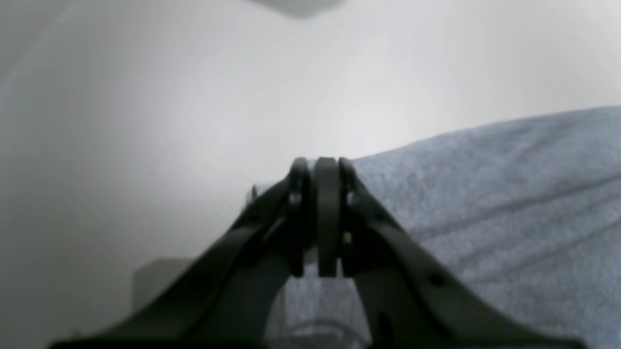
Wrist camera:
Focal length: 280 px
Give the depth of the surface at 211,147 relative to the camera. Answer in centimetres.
approx. 21.0 centimetres
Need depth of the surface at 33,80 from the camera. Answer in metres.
approx. 0.220 metres
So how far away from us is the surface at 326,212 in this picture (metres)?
approx. 0.095 metres
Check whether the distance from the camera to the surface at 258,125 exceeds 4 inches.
yep
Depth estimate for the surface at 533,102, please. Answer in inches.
approx. 8.7 inches
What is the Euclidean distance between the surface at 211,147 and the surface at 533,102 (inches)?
approx. 10.1 inches
